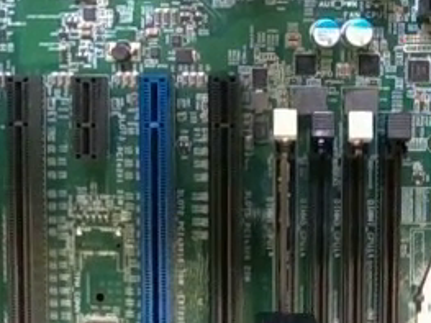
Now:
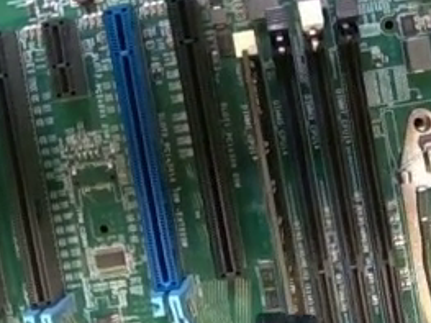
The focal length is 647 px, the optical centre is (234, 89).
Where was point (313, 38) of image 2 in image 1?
[357, 148]
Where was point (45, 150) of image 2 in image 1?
[52, 204]
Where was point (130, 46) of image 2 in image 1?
[161, 118]
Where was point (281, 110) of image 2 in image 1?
[307, 210]
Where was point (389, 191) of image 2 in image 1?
[405, 314]
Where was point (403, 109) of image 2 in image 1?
out of view
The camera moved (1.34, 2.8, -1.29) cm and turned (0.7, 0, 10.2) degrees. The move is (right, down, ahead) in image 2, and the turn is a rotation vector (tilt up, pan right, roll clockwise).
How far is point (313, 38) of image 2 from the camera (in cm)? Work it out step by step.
Same point in image 1: (357, 148)
Lens distortion: small
Corrected for the turn = (357, 148) rotated by (-0.7, 0, -10.2) degrees = (366, 133)
Parallax in y = 133 - 38 = 95 px
Pixels from centre = 133 - 89 = 44 px
Depth = (focal length · move down - pixels from centre · move ahead) / parallax = (647 · 2.8 - 44 · (-1.29)) / 95 = (1811.6 - (-56.76)) / 95 = 1868.36 / 95 = 19.7 cm
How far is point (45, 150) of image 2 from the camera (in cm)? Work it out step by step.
Same point in image 1: (52, 204)
Lens distortion: small
Corrected for the turn = (52, 204) rotated by (-0.7, 0, -10.2) degrees = (76, 243)
Parallax in y = 243 - 150 = 93 px
Pixels from centre = 243 - 89 = 154 px
Depth = (focal length · move down - pixels from centre · move ahead) / parallax = (647 · 2.8 - 154 · (-1.29)) / 93 = (1811.6 - (-198.66)) / 93 = 2010.26 / 93 = 21.6 cm
